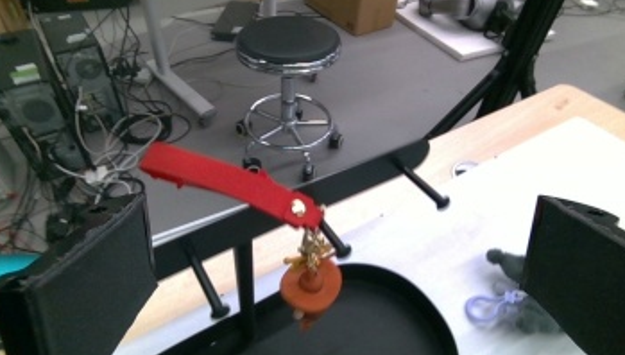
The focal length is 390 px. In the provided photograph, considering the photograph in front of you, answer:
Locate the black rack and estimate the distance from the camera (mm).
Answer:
[368, 176], 235 mm

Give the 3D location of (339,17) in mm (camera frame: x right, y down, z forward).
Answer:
(149, -901, 2216)

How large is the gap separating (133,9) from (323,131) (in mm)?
1491

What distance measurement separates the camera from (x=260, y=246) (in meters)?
0.426

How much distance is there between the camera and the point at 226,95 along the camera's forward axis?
5.549ft

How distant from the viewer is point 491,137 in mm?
599

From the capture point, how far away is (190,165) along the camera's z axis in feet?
0.685

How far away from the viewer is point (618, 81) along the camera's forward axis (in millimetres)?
1987

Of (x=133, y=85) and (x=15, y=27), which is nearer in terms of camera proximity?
(x=133, y=85)

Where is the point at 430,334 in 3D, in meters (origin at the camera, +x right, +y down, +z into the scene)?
(0.107, 0.142, 0.351)

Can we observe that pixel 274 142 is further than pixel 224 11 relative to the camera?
No

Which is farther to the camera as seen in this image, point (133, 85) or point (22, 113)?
point (133, 85)

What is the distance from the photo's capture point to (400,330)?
0.355m

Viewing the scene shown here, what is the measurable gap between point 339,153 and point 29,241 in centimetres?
105.1

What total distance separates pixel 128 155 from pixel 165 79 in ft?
1.385

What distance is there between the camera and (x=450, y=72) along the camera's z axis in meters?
1.956

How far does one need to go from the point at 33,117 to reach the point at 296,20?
86.0 centimetres

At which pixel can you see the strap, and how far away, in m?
(224, 183), 0.201 m

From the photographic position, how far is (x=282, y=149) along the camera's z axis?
131.9cm
